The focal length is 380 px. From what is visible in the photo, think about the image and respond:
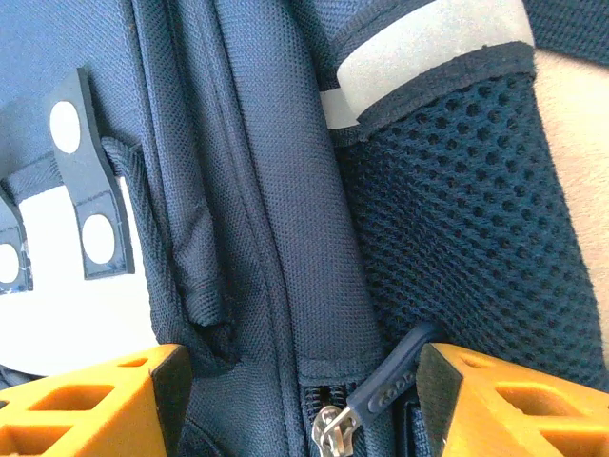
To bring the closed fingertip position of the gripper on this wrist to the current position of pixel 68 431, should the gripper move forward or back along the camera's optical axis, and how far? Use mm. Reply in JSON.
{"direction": "back", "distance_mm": 36}

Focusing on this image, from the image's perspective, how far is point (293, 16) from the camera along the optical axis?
85 mm

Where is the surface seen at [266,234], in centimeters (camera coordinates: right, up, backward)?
(-0.8, -0.2, -8.9)

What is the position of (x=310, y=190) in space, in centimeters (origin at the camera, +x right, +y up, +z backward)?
(0.2, 0.8, -8.5)

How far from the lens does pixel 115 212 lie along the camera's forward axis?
0.325 ft

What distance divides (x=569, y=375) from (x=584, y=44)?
76mm

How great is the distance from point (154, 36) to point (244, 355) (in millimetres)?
80

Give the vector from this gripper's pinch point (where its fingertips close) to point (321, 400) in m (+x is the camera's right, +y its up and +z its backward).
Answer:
(0.004, -0.010, 0.000)

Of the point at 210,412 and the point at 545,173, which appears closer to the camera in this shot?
the point at 545,173

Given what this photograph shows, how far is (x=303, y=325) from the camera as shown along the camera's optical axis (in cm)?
9.1

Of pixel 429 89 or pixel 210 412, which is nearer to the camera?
pixel 429 89

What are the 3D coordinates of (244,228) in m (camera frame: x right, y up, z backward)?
(-0.014, -0.001, -0.091)

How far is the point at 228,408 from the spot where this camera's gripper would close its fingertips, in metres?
0.031

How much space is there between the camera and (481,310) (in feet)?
0.280

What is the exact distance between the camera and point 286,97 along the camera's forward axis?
3.22 inches

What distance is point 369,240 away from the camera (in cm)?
9.7

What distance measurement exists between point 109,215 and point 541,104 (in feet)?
0.383

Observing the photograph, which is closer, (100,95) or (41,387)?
(41,387)

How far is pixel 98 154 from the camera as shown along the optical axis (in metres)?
0.096

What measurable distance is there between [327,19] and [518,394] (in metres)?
0.087

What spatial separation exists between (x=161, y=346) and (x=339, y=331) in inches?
1.68

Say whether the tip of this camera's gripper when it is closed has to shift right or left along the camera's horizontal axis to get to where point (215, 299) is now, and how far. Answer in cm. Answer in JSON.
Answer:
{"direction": "left", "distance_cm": 2.2}

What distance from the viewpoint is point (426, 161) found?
8.1 centimetres

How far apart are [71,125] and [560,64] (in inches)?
4.95

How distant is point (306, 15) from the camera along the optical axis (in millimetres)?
86
